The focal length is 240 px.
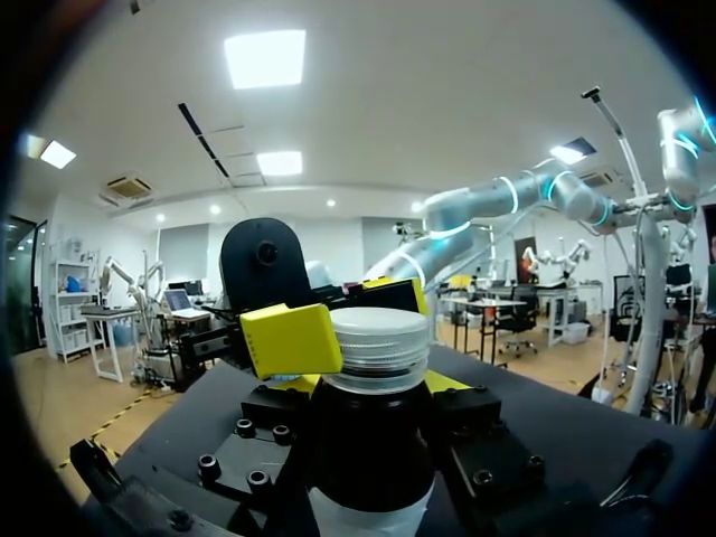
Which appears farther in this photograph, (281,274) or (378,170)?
(378,170)

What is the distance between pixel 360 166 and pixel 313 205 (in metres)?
1.25

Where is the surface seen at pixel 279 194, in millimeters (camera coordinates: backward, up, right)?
(-3123, 1192, -1254)

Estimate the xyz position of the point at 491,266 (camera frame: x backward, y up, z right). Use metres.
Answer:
(-5.418, 0.247, 3.177)

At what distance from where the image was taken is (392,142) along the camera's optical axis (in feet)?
7.39

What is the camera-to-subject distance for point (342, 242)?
14.405 feet

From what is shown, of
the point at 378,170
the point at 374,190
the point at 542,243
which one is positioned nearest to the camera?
the point at 378,170

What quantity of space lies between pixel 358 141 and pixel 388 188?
1.29 metres

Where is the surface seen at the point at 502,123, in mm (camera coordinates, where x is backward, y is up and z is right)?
(-1706, 1525, 1362)

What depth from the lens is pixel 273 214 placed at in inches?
155.53

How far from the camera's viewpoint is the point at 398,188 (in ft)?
11.47

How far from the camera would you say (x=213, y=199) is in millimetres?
2879

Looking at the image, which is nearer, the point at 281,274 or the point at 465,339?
the point at 281,274

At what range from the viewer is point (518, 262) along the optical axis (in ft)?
18.17

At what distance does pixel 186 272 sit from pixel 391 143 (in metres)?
4.30

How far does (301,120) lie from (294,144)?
1.360ft

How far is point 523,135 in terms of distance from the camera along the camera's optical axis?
6.012ft

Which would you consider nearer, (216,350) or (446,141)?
(216,350)

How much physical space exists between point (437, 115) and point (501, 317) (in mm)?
2998

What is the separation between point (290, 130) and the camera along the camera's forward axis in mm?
1858

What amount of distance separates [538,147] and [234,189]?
158.60 inches

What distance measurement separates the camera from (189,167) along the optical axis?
2.00m

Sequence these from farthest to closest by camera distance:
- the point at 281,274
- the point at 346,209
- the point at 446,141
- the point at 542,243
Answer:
the point at 542,243 → the point at 346,209 → the point at 446,141 → the point at 281,274
